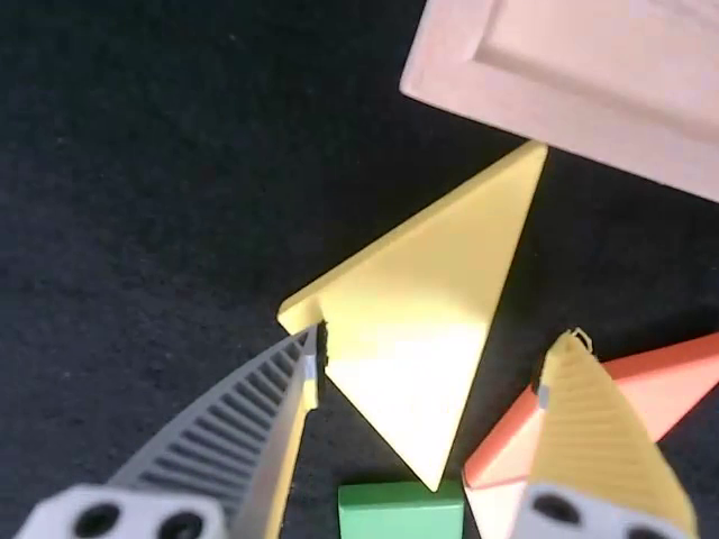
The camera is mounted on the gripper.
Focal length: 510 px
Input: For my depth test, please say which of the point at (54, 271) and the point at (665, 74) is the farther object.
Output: the point at (54, 271)
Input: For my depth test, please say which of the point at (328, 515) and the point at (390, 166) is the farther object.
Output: the point at (328, 515)
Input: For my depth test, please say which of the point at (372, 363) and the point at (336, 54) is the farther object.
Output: the point at (372, 363)
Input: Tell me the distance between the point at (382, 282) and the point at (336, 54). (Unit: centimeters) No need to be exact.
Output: 5 cm
